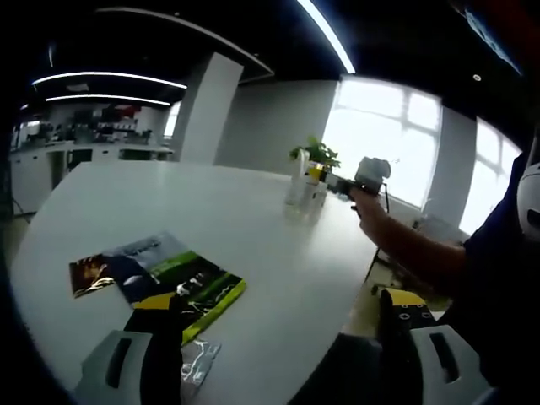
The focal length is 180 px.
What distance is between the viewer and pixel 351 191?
36.7 centimetres

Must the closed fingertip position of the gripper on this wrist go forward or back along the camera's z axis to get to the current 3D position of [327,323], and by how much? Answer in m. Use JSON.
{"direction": "forward", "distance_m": 0.037}

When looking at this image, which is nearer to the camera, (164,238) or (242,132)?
(164,238)

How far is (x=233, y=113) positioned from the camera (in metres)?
3.52

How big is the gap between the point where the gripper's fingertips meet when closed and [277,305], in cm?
7.2

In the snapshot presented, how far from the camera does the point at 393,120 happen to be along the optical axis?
1918 millimetres

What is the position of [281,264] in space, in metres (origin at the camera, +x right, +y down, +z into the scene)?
(0.005, 0.076, 0.258)

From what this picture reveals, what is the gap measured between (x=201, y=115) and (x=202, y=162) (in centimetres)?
84.1

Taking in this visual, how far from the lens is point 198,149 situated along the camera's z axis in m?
2.70

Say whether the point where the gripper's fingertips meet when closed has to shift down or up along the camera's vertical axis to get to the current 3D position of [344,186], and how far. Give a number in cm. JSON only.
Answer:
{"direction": "up", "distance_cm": 10.8}

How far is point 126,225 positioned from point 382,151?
8.799 feet

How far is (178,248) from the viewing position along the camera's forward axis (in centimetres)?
21.4

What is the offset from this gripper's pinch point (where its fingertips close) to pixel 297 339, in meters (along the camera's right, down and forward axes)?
(0.020, 0.067, 0.011)

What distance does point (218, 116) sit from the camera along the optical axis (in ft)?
8.90

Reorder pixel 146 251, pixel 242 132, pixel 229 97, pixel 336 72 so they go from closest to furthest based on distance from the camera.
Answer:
pixel 146 251, pixel 336 72, pixel 229 97, pixel 242 132

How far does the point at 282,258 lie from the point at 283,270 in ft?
0.10

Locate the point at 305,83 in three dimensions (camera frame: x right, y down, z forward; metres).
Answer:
(0.491, -2.283, 2.555)

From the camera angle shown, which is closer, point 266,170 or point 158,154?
point 158,154

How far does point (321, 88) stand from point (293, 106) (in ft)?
1.99

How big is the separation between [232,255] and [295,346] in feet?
0.51

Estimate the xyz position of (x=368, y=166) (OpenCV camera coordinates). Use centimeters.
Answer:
(19.5, -10.0, 34.5)

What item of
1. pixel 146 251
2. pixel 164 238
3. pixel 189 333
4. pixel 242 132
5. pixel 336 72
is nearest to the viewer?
pixel 189 333

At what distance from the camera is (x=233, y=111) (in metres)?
3.52

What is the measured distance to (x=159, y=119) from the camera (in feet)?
13.15

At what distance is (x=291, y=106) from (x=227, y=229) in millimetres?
3109

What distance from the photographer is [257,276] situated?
0.711ft
